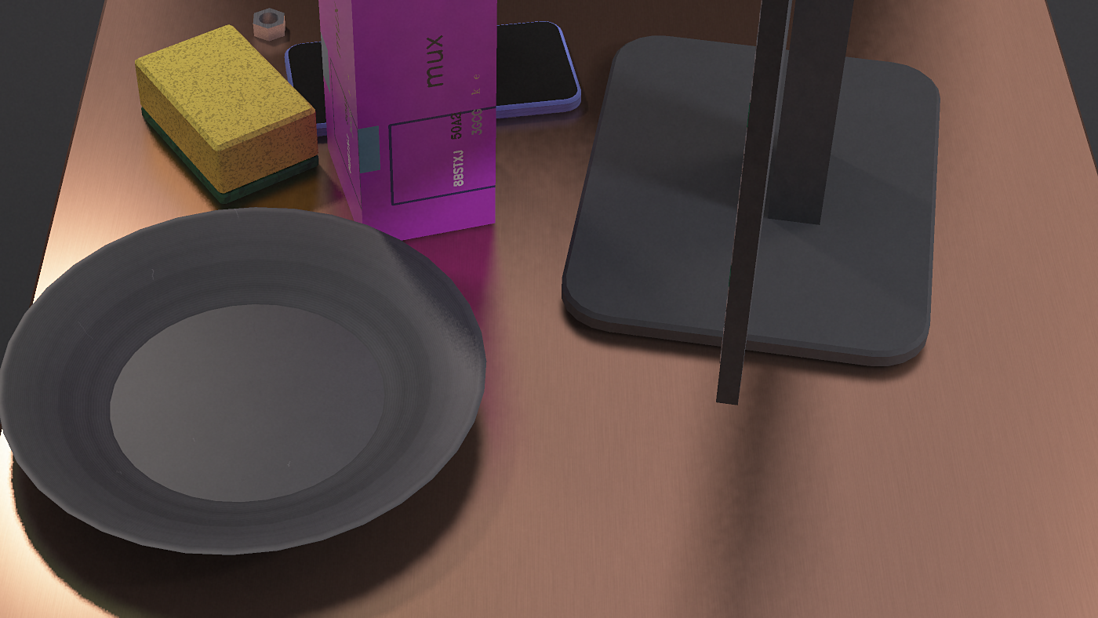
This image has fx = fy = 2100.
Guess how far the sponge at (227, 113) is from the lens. about 1.01 m
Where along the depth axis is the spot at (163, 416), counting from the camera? about 0.91 m
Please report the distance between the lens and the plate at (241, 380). about 0.93 m
